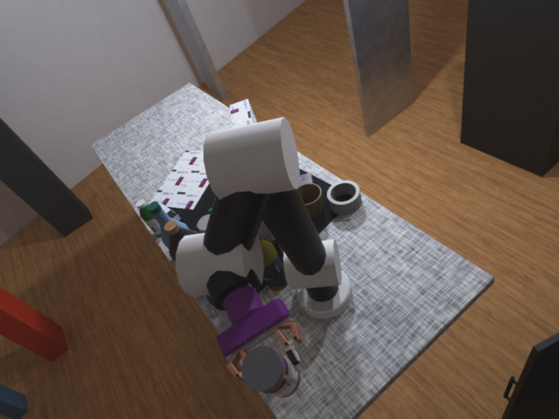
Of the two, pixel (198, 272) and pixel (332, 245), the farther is pixel (332, 245).
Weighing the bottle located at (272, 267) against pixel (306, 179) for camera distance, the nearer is the bottle located at (272, 267).
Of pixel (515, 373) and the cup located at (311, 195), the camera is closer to the cup located at (311, 195).
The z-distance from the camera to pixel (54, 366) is 2.14 meters.
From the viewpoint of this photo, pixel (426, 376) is 1.59 meters away.
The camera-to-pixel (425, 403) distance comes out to 1.52 meters.
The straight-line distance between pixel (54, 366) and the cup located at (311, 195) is 1.84 meters.
